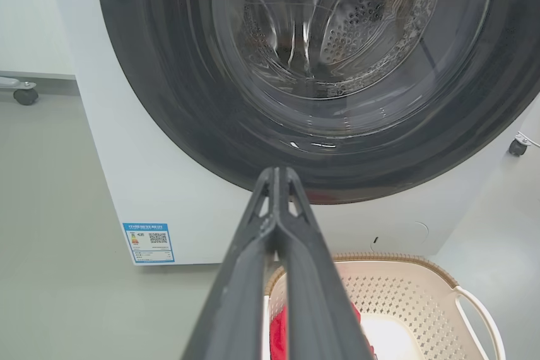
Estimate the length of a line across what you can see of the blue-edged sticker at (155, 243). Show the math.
Physical span ≈ 7.0 cm
Edges: (128, 243), (170, 243)
Span in pixels = 170 − 128 = 42 px
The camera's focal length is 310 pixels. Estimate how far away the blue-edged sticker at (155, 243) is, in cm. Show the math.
Distance = focal length × physical span / span in pixels = 310 × 7.0 / 42 = 51.7 cm
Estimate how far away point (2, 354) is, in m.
0.425
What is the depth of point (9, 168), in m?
0.706
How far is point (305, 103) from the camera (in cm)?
40.2
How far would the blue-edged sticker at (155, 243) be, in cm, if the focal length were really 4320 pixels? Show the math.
Distance = focal length × physical span / span in pixels = 4320 × 7.0 / 42 = 720.0 cm
